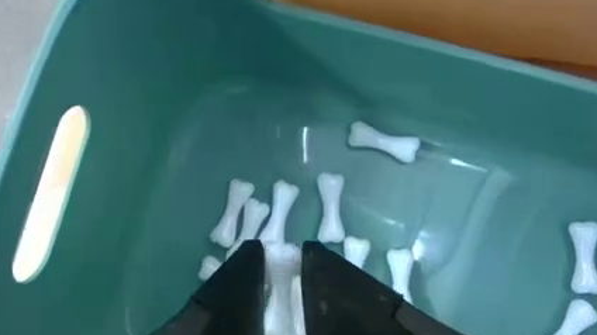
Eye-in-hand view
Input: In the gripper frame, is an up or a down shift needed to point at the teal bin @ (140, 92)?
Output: Up.
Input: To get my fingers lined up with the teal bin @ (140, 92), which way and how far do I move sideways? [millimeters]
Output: Left 41 mm.
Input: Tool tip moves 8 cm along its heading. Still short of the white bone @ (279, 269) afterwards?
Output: No.
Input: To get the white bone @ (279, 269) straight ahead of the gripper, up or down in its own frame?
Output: Down.
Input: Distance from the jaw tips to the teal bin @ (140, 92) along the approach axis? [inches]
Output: 1.7 in.
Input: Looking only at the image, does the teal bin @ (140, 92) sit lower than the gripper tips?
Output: No.
